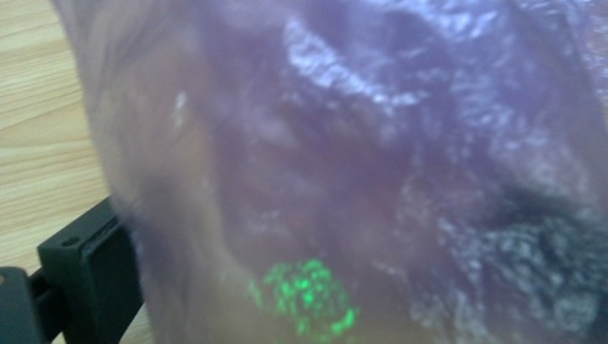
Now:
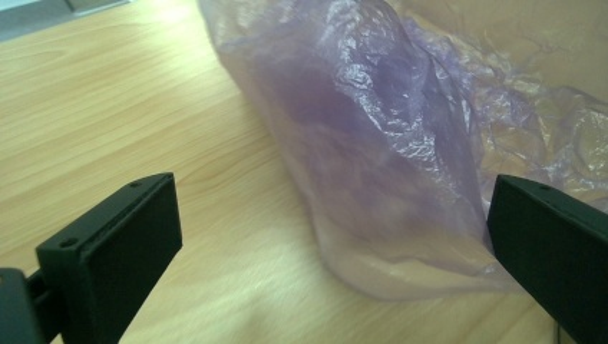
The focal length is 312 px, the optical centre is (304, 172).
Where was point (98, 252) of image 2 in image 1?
on the gripper
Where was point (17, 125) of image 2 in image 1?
out of view
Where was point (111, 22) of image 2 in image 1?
out of view
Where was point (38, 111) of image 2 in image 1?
out of view
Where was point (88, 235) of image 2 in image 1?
on the gripper
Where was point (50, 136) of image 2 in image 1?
out of view
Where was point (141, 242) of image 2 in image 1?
on the gripper
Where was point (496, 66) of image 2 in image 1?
out of view
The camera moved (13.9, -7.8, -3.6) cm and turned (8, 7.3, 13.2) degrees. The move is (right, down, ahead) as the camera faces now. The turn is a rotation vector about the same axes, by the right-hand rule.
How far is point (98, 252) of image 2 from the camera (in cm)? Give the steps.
In image 1: it moves with the camera, so can't triangulate
Estimated depth ≈ 5.6 cm
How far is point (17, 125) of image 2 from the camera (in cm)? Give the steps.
In image 1: out of view, so can't triangulate
Estimated depth ≈ 21.3 cm
